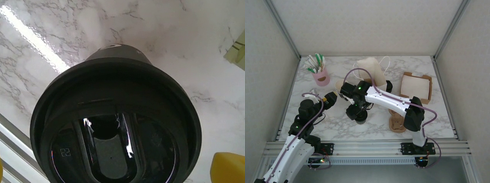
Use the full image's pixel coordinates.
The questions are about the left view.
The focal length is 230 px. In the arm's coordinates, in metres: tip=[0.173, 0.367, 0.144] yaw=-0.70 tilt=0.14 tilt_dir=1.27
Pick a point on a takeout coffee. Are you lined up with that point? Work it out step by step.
Takeout coffee: at (115, 153)
Spot straight below the gripper: (107, 146)
Error right in the image ≈ 0.004 m
Error up in the image ≈ -0.003 m
Image right, in the arm's axes = (cos(yaw), sin(yaw)) = (cos(-0.70), sin(-0.70)) = (0.765, -0.644)
Image up, in the arm's axes = (-sin(yaw), cos(yaw)) = (0.644, 0.765)
Move = error right · image right + error up · image up = 0.004 · (0.765, -0.644) + (-0.003) · (0.644, 0.765) = (0.001, -0.005) m
Goal = tip + move = (0.173, 0.367) + (0.001, -0.005) = (0.174, 0.362) m
Length of the move = √(0.001² + (-0.005)²) = 0.005 m
Lined up (within 0.02 m)? 0.005 < 0.02, so yes
